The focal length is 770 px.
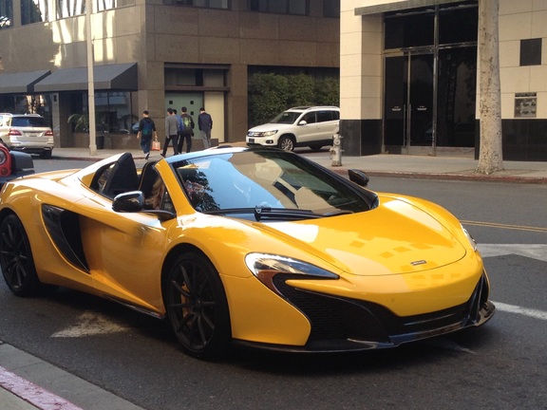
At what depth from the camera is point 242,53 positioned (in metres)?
38.9

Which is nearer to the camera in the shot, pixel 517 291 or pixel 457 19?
pixel 517 291

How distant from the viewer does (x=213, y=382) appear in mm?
4554

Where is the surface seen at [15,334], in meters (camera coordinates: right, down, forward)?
(-1.94, 0.97, 5.77)

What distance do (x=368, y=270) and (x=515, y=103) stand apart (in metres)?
18.1

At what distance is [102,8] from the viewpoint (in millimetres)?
38073

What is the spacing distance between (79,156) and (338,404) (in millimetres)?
29702

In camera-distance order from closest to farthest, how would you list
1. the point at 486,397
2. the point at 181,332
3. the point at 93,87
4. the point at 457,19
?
the point at 486,397, the point at 181,332, the point at 457,19, the point at 93,87

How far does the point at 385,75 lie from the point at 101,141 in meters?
17.7

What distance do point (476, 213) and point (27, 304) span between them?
6.85m

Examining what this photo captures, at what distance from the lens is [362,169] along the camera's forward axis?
20.8m

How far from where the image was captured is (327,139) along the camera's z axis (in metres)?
32.3

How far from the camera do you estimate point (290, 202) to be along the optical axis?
18.1 ft

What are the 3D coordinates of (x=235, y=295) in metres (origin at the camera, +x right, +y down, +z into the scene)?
(-0.22, 0.54, 4.55)

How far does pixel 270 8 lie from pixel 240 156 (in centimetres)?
3515

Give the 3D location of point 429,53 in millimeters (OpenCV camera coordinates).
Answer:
(5037, -4884, 24794)

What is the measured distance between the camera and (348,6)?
2563cm

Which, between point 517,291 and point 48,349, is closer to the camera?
point 48,349

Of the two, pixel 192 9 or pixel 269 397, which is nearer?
pixel 269 397

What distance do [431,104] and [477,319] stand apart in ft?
68.3

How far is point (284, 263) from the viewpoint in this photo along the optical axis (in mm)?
4473

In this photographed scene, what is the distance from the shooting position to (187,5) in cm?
3683

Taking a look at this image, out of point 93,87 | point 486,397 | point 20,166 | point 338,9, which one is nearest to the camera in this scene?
point 486,397
